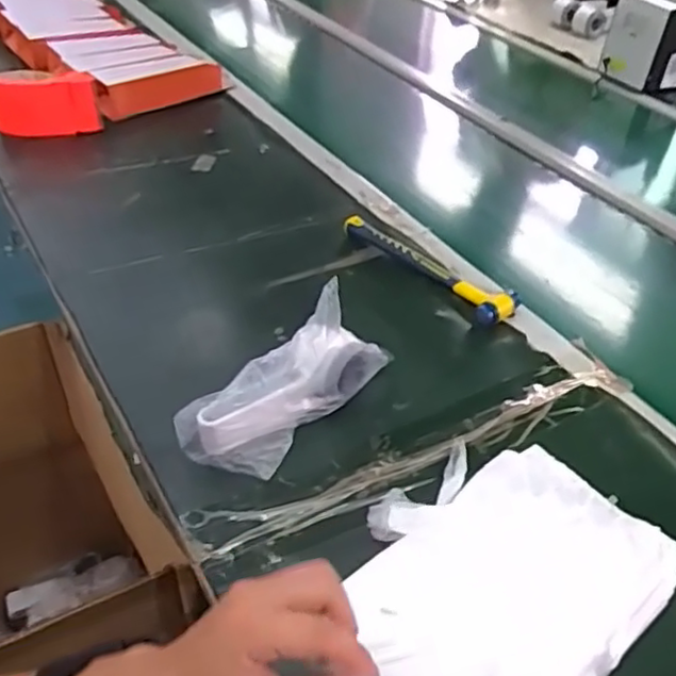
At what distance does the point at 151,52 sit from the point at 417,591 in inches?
41.18

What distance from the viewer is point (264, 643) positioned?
1.035 ft

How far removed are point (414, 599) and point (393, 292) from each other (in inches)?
16.62

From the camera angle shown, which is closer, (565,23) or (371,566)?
(371,566)

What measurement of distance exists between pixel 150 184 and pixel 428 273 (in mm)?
412

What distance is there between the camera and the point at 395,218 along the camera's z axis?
91.5 cm

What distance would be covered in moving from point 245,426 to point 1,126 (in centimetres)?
72.4

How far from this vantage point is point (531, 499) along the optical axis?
1.607ft

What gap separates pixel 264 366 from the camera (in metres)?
0.59

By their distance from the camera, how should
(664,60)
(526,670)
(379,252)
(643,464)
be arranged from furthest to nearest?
(664,60) > (379,252) > (643,464) > (526,670)

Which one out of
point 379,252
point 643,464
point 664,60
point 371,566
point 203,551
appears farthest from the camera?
point 664,60

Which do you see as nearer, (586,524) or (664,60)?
(586,524)

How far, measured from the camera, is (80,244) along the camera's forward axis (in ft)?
2.66

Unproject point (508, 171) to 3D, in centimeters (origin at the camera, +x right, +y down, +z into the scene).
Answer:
(50.6, -48.1, 206.3)

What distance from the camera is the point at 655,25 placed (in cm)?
128.7

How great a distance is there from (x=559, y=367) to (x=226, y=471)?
0.34 meters

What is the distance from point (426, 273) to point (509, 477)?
0.34m

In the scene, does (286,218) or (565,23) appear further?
(565,23)

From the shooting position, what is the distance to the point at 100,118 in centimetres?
109.8

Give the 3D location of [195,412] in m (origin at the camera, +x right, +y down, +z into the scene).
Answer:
(-0.115, 0.062, 0.559)

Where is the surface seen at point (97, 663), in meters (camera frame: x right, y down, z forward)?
(-0.131, 0.178, 0.360)

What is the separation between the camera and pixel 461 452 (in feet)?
1.62

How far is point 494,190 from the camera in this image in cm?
208.9
